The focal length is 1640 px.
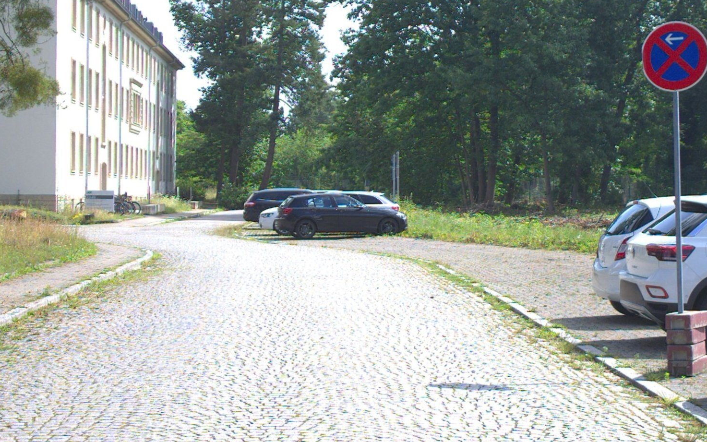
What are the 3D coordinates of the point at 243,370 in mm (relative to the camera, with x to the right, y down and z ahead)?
(-915, 1233, 13681)

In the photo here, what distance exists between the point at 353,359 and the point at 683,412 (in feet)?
11.4

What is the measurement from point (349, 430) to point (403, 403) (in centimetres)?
143

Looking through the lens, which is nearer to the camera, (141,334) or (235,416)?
(235,416)

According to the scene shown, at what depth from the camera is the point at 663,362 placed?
50.6ft

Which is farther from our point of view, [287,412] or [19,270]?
[19,270]

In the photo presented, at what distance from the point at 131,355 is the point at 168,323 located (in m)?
3.63

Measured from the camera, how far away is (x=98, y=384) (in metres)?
12.8

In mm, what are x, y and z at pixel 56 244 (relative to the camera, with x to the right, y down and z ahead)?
(-5858, 464, 32456)

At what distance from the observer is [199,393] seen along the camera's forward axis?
39.9 ft

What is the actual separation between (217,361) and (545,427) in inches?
169

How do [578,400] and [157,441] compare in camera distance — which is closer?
[157,441]

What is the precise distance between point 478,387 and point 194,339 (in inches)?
174

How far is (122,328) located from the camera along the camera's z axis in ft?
58.3

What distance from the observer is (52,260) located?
96.4ft

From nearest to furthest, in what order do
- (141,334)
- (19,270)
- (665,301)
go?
(665,301) < (141,334) < (19,270)

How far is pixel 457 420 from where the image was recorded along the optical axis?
11.1m

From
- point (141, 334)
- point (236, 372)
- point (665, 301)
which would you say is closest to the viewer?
point (236, 372)

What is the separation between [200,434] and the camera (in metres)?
10.3

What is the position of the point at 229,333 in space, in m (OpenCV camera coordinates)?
(-1.29, 1.16, 17.13)

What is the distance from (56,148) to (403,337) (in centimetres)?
6120

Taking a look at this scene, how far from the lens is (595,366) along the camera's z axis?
50.1 feet

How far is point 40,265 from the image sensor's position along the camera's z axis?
2748 cm
